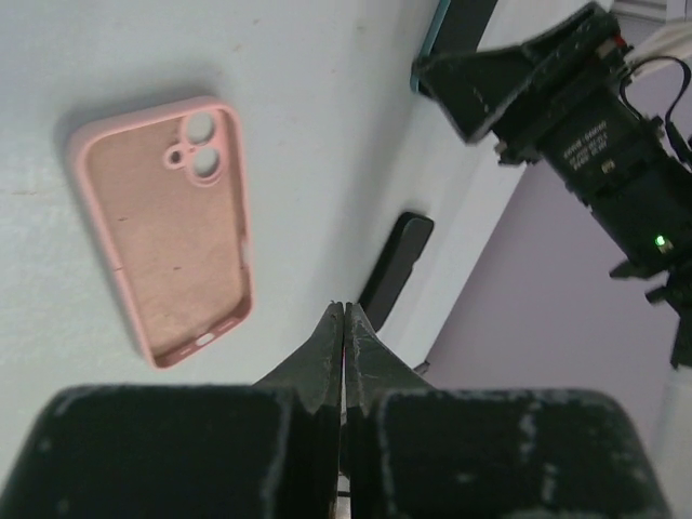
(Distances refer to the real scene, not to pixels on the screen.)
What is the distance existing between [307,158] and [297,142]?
17 mm

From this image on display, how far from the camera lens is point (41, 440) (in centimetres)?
3.2

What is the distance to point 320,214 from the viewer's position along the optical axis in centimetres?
31.3

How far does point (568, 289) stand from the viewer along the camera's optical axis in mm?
731

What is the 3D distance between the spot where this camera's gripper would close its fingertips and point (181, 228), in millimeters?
117

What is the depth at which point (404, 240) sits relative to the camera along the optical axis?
431 mm

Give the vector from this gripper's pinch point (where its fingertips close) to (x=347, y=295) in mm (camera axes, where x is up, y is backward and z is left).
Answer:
(-15, -272, 0)

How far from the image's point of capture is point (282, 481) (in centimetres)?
3.5

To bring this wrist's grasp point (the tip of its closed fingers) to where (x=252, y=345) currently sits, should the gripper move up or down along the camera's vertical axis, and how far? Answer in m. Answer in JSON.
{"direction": "down", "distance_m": 0.047}

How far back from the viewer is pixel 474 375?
2.754 ft

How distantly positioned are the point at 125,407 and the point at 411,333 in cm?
65.7

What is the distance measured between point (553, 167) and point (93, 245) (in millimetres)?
270

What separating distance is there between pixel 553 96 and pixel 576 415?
275 millimetres

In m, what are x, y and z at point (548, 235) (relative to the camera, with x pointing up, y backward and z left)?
(0.049, -0.740, -0.350)

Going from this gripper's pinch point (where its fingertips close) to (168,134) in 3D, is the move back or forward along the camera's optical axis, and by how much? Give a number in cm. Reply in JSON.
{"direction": "forward", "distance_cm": 3.8}

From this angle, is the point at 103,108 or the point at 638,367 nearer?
the point at 103,108

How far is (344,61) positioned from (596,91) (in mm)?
152

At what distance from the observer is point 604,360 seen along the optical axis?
71.1cm

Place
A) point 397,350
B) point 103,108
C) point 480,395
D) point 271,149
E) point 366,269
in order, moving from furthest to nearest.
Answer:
point 397,350 → point 366,269 → point 271,149 → point 103,108 → point 480,395

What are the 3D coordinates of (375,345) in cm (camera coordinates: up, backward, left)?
(-2.0, -10.3, -0.6)

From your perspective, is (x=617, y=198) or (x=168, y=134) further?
(x=617, y=198)

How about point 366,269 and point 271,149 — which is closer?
point 271,149

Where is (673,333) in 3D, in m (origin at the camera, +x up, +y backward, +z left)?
(-0.111, -0.657, -0.509)

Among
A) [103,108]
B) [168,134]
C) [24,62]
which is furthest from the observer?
[168,134]

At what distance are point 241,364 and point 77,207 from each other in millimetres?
193

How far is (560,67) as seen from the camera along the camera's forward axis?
0.236m

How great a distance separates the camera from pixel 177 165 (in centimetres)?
20.0
